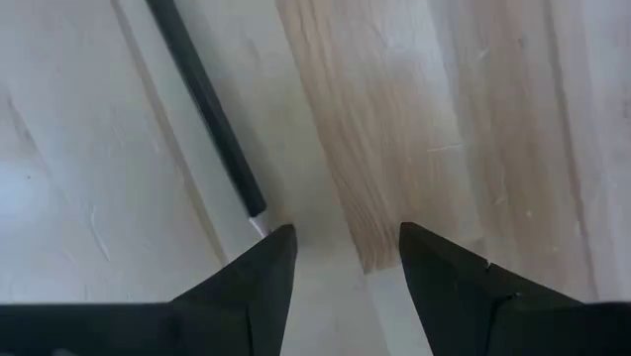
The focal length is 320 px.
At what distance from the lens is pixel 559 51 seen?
0.10 metres

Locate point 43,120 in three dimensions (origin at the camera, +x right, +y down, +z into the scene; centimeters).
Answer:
(-8.5, -1.8, 9.9)

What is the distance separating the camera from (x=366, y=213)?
0.346ft

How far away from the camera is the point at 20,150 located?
0.10m

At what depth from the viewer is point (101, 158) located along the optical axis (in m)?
0.10

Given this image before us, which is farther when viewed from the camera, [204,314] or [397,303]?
[397,303]

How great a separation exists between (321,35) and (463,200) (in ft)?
0.23

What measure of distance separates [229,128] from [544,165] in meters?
0.10

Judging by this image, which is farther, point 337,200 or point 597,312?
point 337,200

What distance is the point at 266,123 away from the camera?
100mm

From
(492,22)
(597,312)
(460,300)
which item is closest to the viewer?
(597,312)

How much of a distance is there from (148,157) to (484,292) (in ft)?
0.32

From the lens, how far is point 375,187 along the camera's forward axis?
4.08 inches

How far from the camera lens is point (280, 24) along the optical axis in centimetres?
9.4

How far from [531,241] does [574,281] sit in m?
0.02

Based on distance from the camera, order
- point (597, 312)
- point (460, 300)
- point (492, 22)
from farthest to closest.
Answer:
point (492, 22) → point (460, 300) → point (597, 312)

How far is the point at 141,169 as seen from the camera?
102 mm

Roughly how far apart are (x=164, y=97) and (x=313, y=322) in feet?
0.29

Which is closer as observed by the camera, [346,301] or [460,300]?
[460,300]

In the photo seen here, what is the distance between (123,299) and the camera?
0.11m

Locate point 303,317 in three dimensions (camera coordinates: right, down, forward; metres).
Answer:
(-0.004, 0.049, 0.112)

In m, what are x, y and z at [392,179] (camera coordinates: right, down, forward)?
(0.025, 0.001, 0.103)

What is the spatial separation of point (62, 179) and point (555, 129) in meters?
0.16
